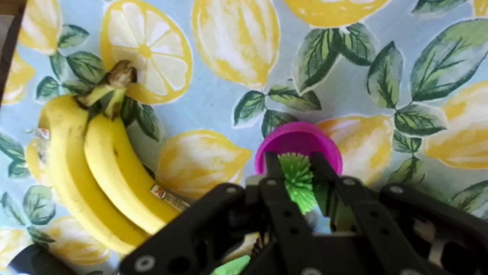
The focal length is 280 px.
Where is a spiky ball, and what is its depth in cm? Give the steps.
Position in the image: (297, 183)
Opposite edges: (292, 152), (307, 212)
Apparent size = sqrt((307 - 292)**2 + (212 - 152)**2) = 62 px
True size ~ 3.6 cm
Depth = focal length * true size / apparent size = 280 * 3.6 / 62 = 16.3 cm
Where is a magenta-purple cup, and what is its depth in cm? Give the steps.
Position in the image: (295, 138)
Opposite edges: (259, 147), (338, 148)
Apparent size = sqrt((338 - 259)**2 + (148 - 147)**2) = 79 px
True size ~ 5.5 cm
Depth = focal length * true size / apparent size = 280 * 5.5 / 79 = 19.5 cm
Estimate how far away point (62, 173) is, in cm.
23.3
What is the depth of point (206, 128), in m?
0.235
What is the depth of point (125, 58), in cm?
22.4
